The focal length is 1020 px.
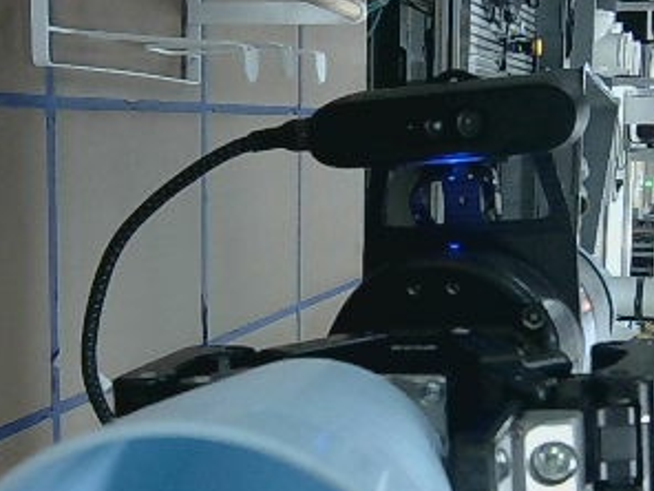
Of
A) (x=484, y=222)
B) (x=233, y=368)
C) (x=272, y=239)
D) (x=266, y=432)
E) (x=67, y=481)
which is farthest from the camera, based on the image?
(x=272, y=239)

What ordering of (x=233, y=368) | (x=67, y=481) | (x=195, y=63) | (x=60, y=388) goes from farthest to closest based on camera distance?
(x=195, y=63), (x=60, y=388), (x=233, y=368), (x=67, y=481)

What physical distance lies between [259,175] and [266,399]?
37.91 inches

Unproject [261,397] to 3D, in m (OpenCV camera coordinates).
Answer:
(-0.011, 0.025, 0.168)

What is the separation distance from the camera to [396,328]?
0.299 m

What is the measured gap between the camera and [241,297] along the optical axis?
1098 mm

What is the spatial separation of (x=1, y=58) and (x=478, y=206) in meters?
0.507

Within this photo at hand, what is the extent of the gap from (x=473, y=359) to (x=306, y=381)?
7.3 centimetres

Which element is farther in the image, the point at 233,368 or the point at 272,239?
the point at 272,239

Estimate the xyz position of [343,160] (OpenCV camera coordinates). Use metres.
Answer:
(0.005, -0.027, 0.327)

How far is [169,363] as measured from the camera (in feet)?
0.901

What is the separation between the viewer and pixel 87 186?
0.832 m

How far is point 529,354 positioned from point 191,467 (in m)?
0.082

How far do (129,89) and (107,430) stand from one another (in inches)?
29.58

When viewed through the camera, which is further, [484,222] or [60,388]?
[60,388]

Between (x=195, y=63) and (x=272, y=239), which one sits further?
(x=272, y=239)

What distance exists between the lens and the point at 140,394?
0.245 metres

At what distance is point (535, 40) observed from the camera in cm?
239.6

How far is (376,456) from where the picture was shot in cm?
15.5

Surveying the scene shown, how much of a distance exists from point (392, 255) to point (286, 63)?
0.848 meters

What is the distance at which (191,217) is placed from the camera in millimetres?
988

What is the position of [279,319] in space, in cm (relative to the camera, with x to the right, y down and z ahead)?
(-5.5, 8.6, 119.2)

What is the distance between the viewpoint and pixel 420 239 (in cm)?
32.2
